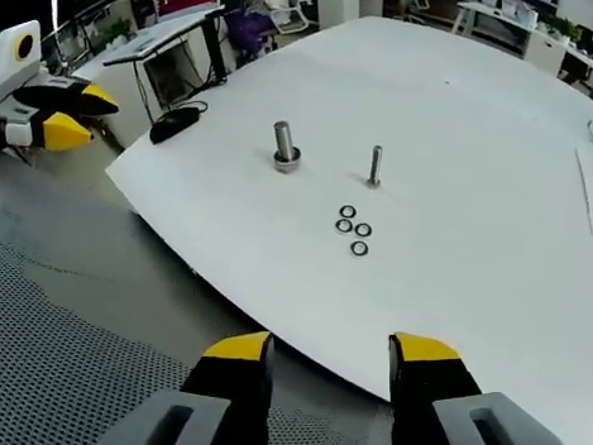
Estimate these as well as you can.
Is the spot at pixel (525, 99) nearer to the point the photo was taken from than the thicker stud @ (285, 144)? Nope
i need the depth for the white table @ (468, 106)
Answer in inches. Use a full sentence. Measured from the camera, the white table @ (468, 106) is 15.7 in away.
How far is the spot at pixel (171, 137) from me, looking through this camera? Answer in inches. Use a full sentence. The depth of the spot at pixel (171, 137) is 17.9 in.
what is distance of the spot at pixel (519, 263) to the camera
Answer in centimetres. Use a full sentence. The range from the camera to the spot at pixel (519, 263) is 22.1 cm.
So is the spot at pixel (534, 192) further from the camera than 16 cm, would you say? Yep
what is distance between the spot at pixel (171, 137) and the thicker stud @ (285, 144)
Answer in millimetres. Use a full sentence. The distance of the spot at pixel (171, 137) from the thicker stud @ (285, 144) is about 273 mm.
